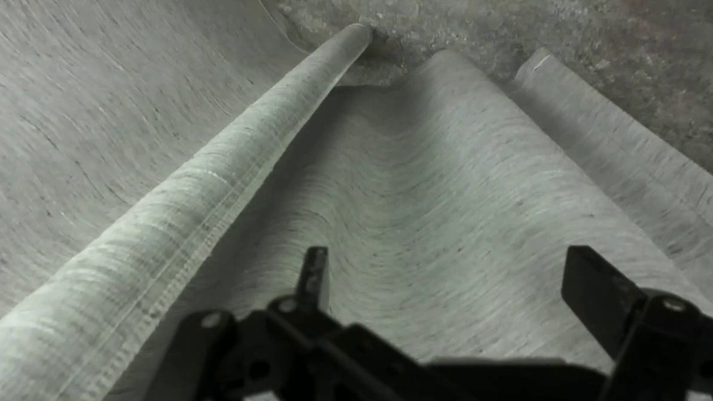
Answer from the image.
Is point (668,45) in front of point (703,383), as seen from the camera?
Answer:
no
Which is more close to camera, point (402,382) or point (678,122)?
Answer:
point (402,382)
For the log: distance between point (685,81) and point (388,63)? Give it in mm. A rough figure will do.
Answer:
816
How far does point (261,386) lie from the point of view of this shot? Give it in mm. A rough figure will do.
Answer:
116
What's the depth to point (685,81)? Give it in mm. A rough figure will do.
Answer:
1196
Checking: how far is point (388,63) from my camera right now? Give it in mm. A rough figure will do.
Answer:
1256
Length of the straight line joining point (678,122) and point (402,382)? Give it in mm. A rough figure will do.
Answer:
1499
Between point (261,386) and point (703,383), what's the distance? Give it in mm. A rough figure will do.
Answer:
115
